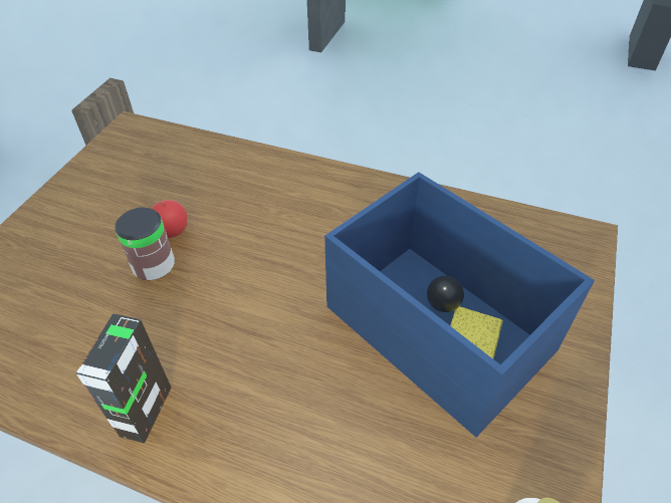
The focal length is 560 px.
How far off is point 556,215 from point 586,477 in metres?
0.49

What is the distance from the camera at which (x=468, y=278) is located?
0.92m

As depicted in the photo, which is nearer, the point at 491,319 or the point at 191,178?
the point at 491,319

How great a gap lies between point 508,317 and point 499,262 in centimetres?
10.7

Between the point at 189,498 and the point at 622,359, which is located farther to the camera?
the point at 622,359

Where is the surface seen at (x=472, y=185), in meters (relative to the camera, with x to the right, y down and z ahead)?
(0.548, -0.266, 2.266)

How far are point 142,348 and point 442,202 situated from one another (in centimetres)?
48.2

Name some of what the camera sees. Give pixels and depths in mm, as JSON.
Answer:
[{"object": "ball", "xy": [445, 293], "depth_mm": 854}, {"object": "can", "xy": [145, 243], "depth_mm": 893}, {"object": "box", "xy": [126, 378], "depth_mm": 688}]

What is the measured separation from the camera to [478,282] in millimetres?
909

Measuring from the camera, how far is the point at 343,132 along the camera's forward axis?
2510mm

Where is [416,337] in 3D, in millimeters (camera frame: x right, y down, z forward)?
(107, 115, 755)

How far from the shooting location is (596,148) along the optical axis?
241.6cm

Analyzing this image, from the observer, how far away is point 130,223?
0.90 metres

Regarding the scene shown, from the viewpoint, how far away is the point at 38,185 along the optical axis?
2.29 meters

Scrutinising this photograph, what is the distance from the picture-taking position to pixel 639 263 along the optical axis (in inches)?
78.26

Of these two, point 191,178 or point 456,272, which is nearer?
point 456,272

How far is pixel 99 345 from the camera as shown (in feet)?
2.20

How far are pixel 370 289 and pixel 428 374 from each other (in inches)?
5.61
